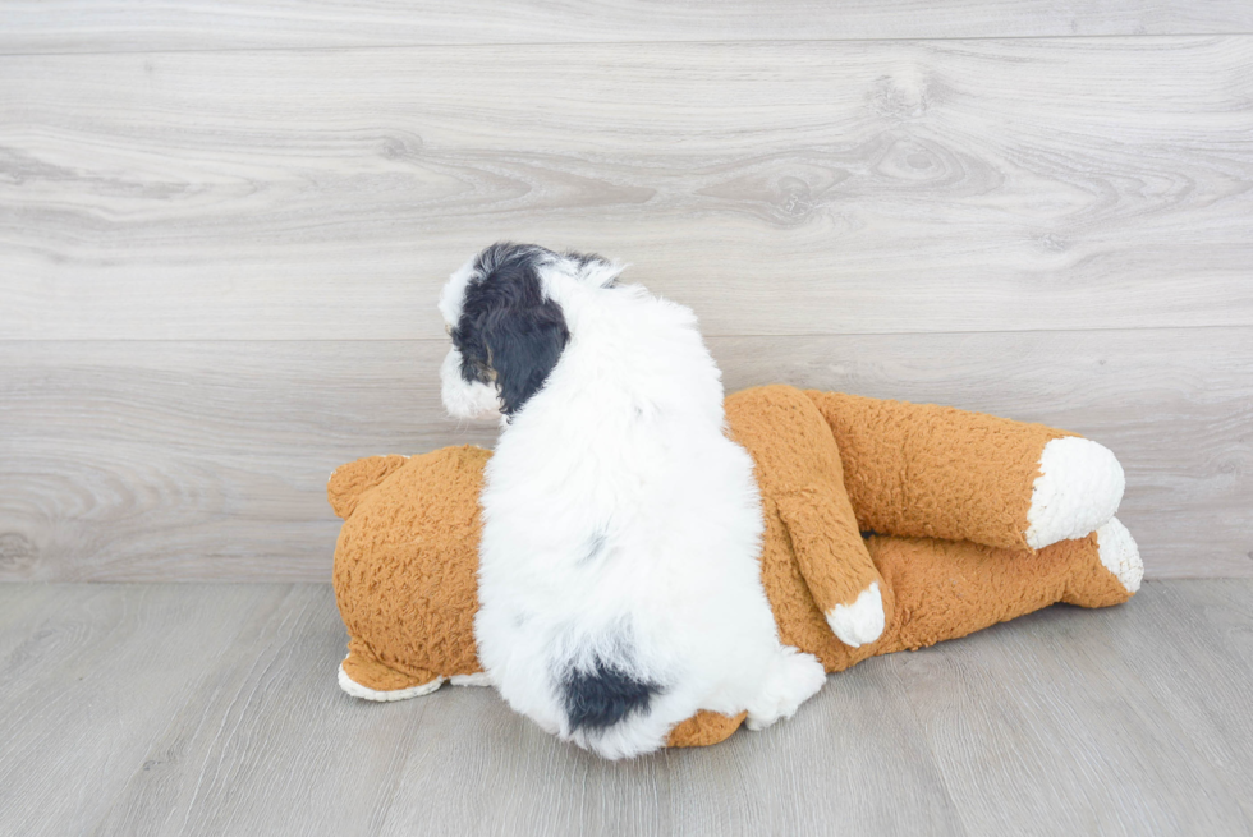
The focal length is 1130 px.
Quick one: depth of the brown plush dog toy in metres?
0.680 meters
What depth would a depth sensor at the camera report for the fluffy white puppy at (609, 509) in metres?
0.614 meters
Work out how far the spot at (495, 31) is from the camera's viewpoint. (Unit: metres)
0.787 meters
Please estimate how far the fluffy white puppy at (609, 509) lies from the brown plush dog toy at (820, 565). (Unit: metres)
0.147 meters
